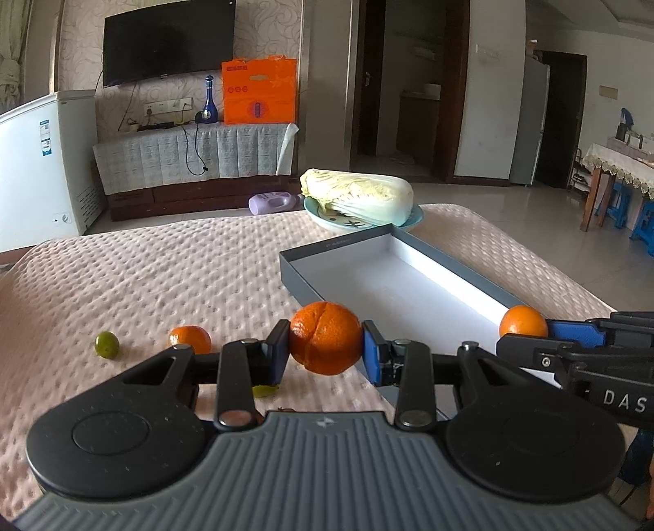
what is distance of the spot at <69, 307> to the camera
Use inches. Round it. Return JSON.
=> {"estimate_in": 11}
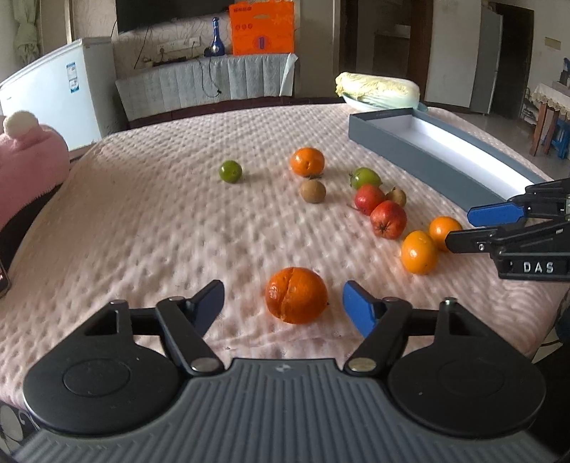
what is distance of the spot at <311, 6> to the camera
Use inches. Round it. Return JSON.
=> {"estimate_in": 63}
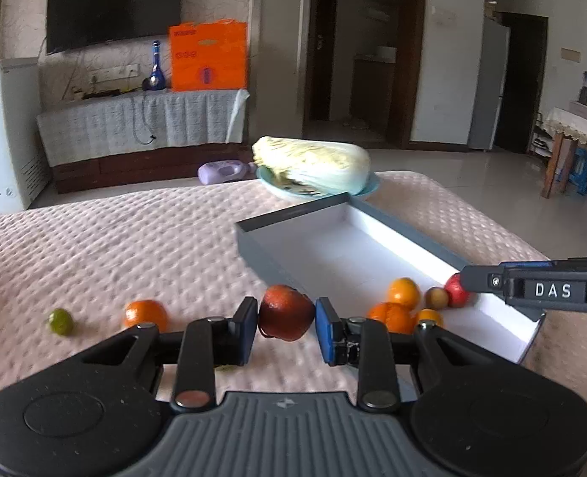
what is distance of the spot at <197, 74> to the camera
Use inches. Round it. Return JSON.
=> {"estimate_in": 58}
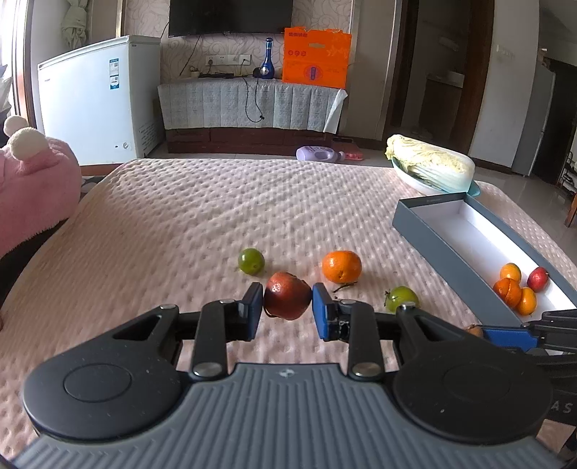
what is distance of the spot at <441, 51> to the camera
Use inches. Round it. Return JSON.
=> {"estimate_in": 102}
